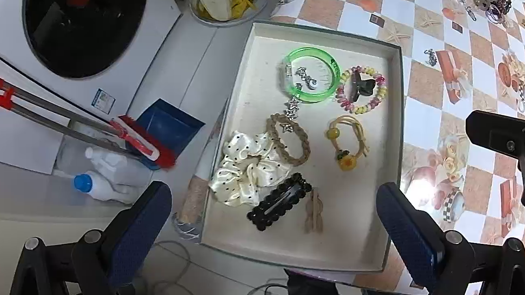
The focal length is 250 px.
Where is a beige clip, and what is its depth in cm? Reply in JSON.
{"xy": [314, 216], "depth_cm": 27.4}
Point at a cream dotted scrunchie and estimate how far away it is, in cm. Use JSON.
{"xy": [243, 168], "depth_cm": 27.9}
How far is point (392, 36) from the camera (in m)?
0.36
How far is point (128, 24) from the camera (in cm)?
75.1
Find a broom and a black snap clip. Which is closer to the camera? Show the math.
Broom: at (68, 115), depth ≈ 44.9 cm
Black snap clip: at (279, 202), depth ≈ 27.7 cm
Comparison: 27.7 < 44.9
Answer: black snap clip
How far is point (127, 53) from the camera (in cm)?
80.9
